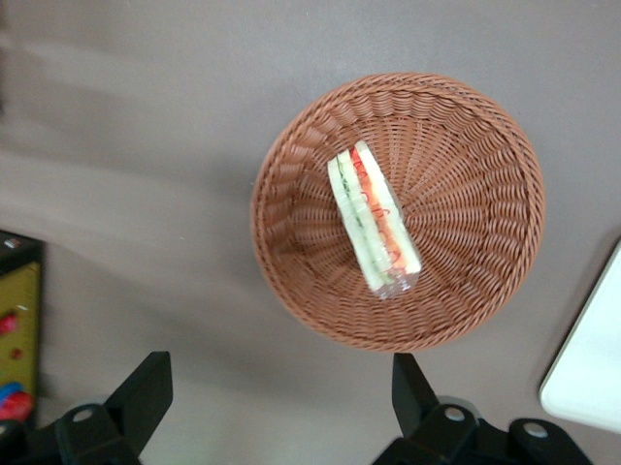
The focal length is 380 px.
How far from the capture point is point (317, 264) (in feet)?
1.45

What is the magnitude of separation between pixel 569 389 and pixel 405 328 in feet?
0.81

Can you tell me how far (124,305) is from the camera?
49.1 cm

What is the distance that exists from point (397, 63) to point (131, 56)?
0.28 m

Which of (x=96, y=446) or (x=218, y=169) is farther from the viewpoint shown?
(x=218, y=169)

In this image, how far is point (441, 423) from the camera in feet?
0.33

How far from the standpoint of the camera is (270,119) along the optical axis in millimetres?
410

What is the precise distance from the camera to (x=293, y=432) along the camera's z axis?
1.761 ft

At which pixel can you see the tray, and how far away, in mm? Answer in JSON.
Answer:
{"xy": [592, 372], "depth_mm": 474}

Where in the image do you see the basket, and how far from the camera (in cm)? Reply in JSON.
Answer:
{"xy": [466, 127], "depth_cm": 37.3}

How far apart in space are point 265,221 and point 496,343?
33.0cm

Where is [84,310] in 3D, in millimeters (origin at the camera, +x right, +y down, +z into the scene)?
(-303, 97, 497)

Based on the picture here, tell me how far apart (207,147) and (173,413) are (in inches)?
15.06

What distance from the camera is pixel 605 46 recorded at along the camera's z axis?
0.37 meters

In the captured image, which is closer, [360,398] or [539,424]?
[539,424]

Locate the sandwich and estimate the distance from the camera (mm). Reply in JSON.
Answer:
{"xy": [374, 218], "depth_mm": 339}

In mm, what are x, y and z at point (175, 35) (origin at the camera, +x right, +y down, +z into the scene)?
(-144, -211, 390)

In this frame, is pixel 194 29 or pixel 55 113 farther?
pixel 55 113

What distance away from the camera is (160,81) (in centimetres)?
40.5

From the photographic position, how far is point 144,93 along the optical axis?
40.9 cm
